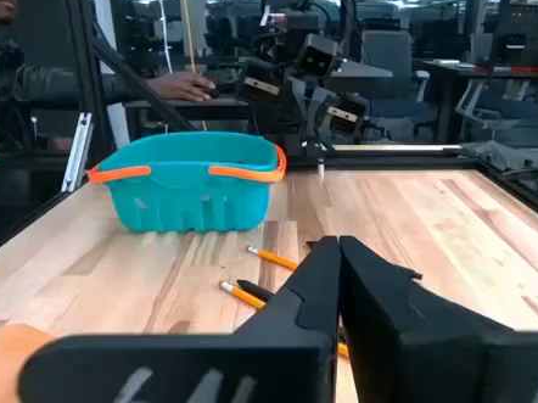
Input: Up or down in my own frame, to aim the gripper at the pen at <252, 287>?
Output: down
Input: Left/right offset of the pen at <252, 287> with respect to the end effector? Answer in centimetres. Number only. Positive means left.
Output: +6.3
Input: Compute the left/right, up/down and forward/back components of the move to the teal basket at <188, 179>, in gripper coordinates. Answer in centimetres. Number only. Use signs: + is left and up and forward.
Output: [+14.5, -10.1, +33.7]
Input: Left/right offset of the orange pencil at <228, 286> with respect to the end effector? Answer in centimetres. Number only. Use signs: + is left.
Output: +8.8
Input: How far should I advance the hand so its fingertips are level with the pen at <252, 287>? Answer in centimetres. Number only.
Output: 24.5
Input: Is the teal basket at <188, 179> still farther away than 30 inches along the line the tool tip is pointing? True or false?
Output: False.
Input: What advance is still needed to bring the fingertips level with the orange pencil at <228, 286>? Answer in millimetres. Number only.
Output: 247
